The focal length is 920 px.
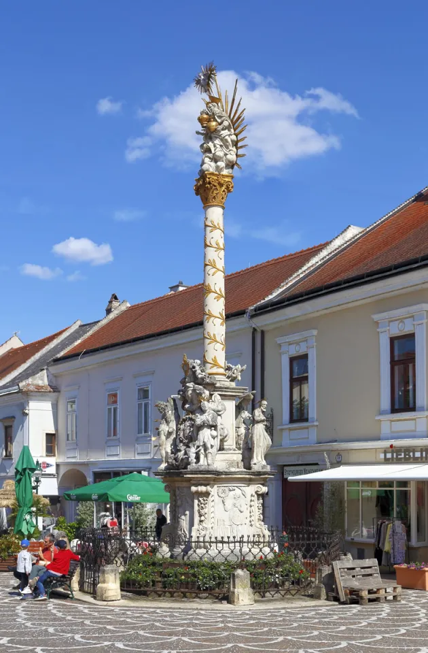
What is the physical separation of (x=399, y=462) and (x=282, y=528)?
16.1ft

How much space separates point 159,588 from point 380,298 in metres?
9.43

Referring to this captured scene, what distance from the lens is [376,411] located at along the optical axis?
21016mm

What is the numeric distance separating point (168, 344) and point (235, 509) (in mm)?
14017

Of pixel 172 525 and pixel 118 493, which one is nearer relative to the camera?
pixel 172 525

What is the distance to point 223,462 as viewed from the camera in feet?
52.6

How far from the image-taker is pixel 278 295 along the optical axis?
25.5 meters

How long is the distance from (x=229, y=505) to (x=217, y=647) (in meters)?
5.29

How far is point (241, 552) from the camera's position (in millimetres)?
14469

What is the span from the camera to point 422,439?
19312 millimetres

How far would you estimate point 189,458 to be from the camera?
1575cm

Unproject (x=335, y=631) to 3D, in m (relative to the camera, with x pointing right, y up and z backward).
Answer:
(1.53, -3.83, -11.55)

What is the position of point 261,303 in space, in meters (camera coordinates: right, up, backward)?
(1.31, 0.65, -25.53)

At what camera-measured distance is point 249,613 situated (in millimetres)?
13086

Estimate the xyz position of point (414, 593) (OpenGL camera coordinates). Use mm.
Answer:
(3387, -4514, -15562)

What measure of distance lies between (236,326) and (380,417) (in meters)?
6.68

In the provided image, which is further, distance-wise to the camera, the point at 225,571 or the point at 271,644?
the point at 225,571

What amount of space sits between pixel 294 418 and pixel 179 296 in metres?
11.8

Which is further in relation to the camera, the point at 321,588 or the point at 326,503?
the point at 326,503

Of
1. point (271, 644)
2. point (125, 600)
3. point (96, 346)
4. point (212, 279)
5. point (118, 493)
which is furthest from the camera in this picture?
point (96, 346)

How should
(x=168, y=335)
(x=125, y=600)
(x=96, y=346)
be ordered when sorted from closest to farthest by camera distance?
1. (x=125, y=600)
2. (x=168, y=335)
3. (x=96, y=346)

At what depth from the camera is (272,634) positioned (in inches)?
444

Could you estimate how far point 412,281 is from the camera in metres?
20.1
